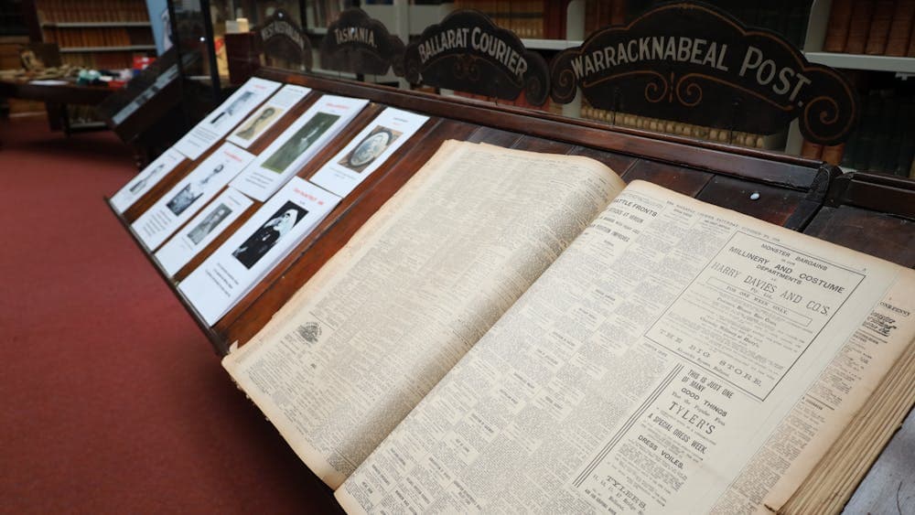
**Question:** At what distance from the camera does the carved wooden sign at (476, 59) appear? No need to be exact.
**Answer:** Approximately 132 cm

**Question:** From the camera, how far is the yellowed newspaper page at (413, 295)? No need to be exact.
**Answer:** Approximately 86 cm

**Question:** In terms of depth, which comes first from the camera: the point at (195, 420) or the black and white photograph at (269, 234)?
**Answer:** The black and white photograph at (269, 234)

**Question:** What's the depth to the point at (812, 31)? No need to be exact.
**Answer:** Approximately 176 cm

**Question:** camera to the white display card at (255, 249) longer than camera to the point at (482, 392)?
**Answer:** Yes

**Question:** If I'm looking through this camera, how far away is the point at (816, 126)? No need to be exact.
**Answer:** Approximately 93 cm

**Question:** What's the straight distance from the carved wooden sign at (476, 59) over to the yellowed newspaper page at (413, 295)? No need to be exact.
**Answer:** Approximately 61 cm

**Question:** Estimate how far the white display card at (255, 249) lies from the point at (816, 126) in the physical scene. No need to be exact.
**Answer:** Approximately 79 cm

